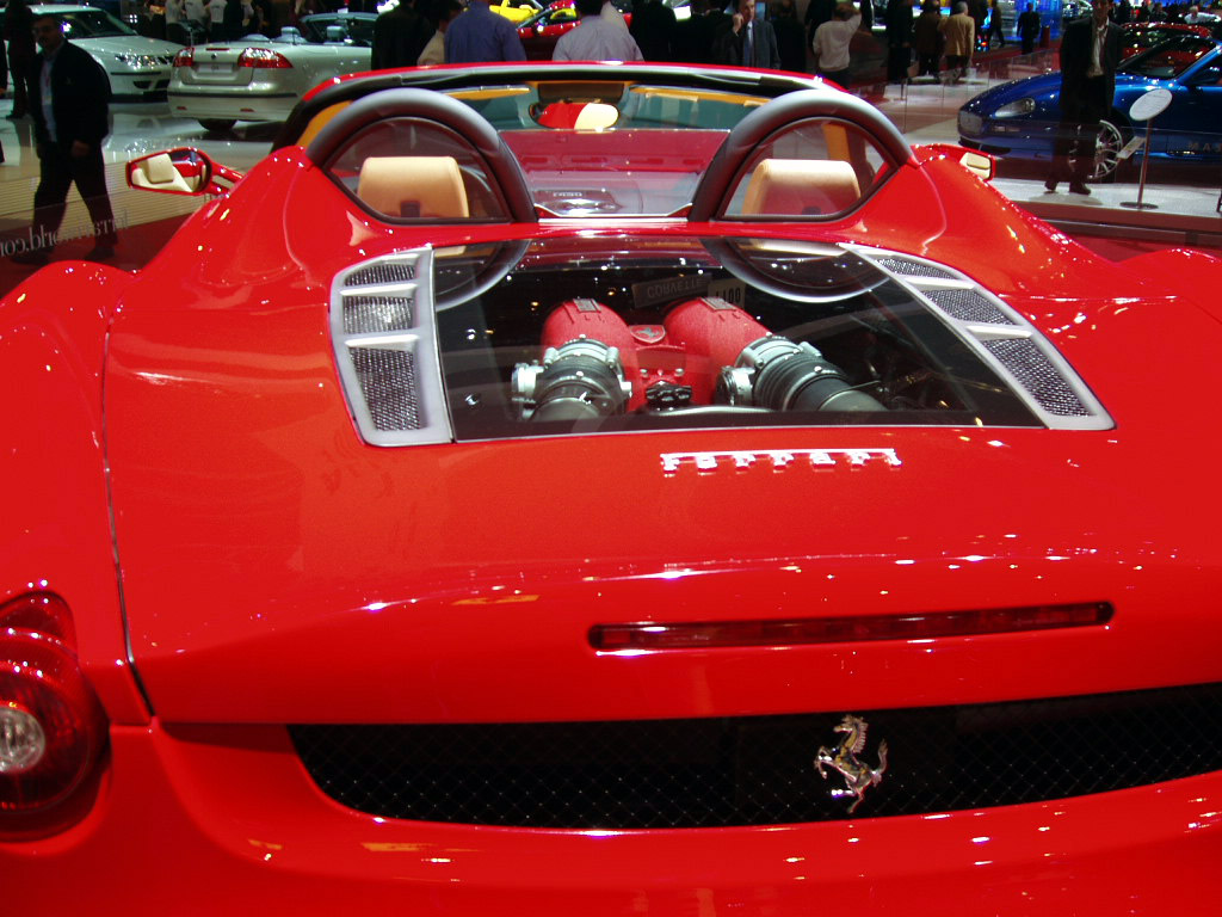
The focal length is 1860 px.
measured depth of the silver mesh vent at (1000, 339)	170 cm
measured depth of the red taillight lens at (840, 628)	129 cm
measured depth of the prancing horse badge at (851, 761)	132 cm
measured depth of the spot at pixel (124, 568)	134 cm
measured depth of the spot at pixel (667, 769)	133 cm
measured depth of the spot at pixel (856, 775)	132 cm
